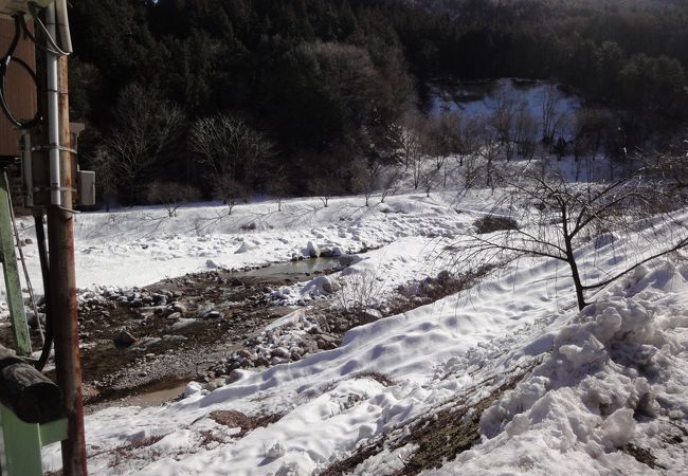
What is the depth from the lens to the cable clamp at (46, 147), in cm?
236.6
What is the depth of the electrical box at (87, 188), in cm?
257.4
